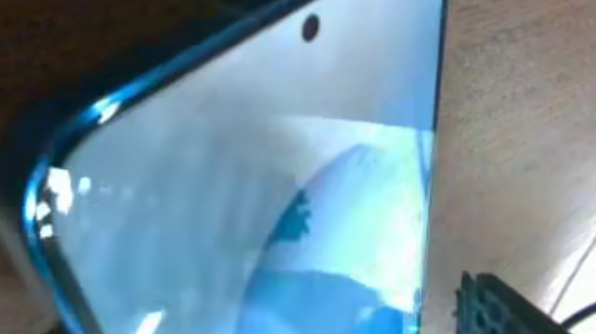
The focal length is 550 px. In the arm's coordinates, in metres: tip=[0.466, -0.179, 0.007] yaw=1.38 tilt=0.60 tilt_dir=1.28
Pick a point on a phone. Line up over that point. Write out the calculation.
Phone: at (212, 183)
Going straight down, the gripper lands at: (314, 294)
Error right in the picture ≈ -0.017 m
Error up in the picture ≈ 0.032 m
Picture right, in the arm's axes = (cos(yaw), sin(yaw)) = (cos(1.38), sin(1.38)) = (0.190, 0.982)
Picture up, in the arm's axes = (-sin(yaw), cos(yaw)) = (-0.982, 0.190)
Move = error right × picture right + error up × picture up = -0.017 × (0.190, 0.982) + 0.032 × (-0.982, 0.190) = (-0.035, -0.011) m
New position = tip + move = (0.466, -0.179) + (-0.035, -0.011) = (0.431, -0.190) m
Length of the move = √((-0.035)² + (-0.011)²) = 0.037 m
Lined up before moving (within 0.02 m)? 0.037 ≥ 0.02, so no
